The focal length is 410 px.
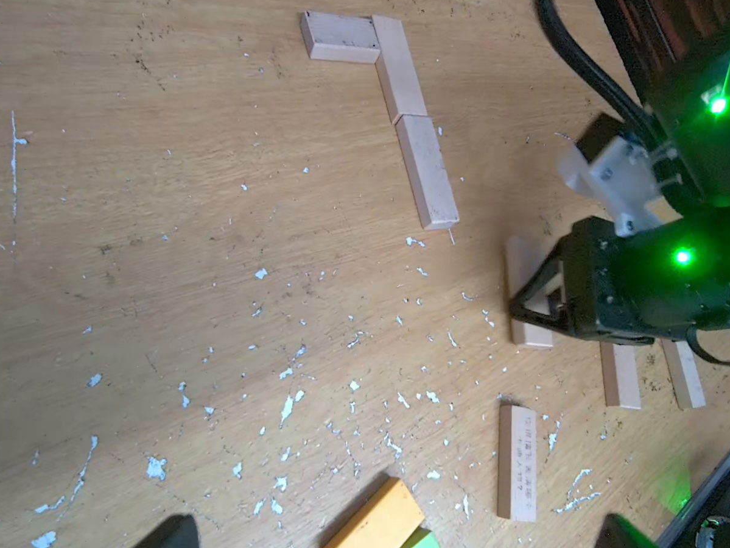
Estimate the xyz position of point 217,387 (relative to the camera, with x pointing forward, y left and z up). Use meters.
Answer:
(0.237, 0.084, -0.062)

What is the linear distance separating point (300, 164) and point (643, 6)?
0.561 metres

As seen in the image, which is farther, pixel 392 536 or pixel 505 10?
pixel 505 10

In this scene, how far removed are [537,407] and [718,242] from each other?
0.181 metres

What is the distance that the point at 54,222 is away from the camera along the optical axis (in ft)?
0.760

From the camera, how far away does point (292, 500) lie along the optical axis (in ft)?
0.769

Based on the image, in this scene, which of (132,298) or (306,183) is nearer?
(132,298)

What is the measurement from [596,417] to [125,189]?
39.7 cm

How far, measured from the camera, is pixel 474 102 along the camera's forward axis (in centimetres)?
40.6

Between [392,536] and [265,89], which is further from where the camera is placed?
[265,89]

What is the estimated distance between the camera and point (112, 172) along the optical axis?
0.251 m

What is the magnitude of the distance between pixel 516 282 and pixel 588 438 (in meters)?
0.142

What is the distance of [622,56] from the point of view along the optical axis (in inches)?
23.24

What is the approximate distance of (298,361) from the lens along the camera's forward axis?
0.853ft

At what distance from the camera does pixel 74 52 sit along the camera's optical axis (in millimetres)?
264

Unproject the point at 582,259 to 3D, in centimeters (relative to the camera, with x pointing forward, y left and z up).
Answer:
(25.1, -13.7, 0.8)

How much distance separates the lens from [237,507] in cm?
22.2
